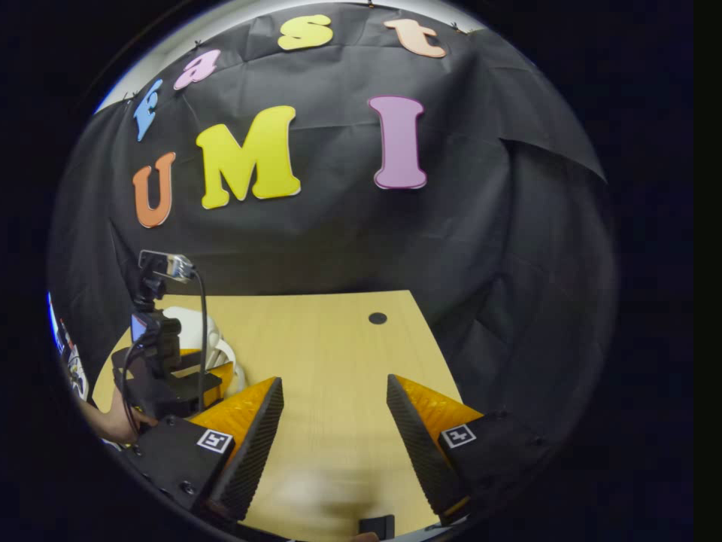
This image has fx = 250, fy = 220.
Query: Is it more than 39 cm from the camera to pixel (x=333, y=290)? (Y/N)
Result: Y.
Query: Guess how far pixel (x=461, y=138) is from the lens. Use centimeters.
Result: About 64.3 cm.
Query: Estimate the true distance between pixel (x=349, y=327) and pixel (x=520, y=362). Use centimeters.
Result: About 72.5 cm.
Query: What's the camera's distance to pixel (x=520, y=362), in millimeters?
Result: About 778 mm.
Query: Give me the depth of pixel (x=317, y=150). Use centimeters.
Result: About 63.2 cm.
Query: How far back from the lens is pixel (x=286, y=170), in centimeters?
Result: About 65.1 cm.
